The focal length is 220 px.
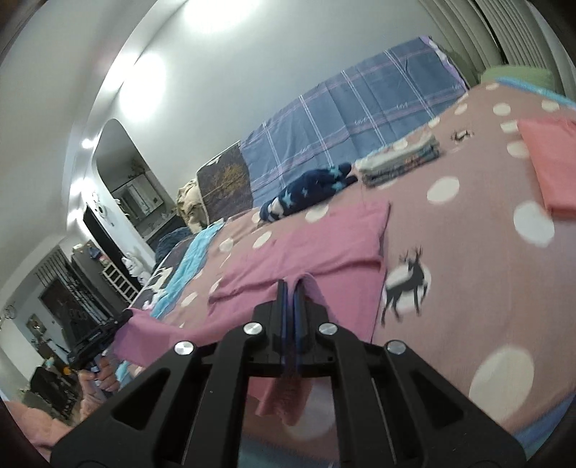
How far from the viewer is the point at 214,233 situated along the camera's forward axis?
1.071m

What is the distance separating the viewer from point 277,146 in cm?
129.9

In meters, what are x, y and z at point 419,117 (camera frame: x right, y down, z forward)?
(0.650, -0.551, 0.858)

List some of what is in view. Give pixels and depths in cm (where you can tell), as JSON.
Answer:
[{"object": "folded salmon cloth", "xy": [550, 158]}, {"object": "garment", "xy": [306, 248], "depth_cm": 46.6}]

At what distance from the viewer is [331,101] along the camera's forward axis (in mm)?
1088

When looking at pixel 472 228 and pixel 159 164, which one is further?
pixel 159 164

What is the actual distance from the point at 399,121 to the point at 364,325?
1.053 m

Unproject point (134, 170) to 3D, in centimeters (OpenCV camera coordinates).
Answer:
(-299.8, -113.8, 343.3)

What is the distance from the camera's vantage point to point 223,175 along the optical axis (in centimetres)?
151.9

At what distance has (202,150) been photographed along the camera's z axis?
1654 millimetres

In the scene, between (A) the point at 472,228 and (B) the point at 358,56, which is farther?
(B) the point at 358,56

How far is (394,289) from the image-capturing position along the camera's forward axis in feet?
0.833

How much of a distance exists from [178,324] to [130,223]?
296.5 cm

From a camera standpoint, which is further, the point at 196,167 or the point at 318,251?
the point at 196,167

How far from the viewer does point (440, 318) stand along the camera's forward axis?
17.9cm

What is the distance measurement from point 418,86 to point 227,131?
4.359ft

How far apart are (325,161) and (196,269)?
835 mm

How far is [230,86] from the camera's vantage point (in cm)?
133.7
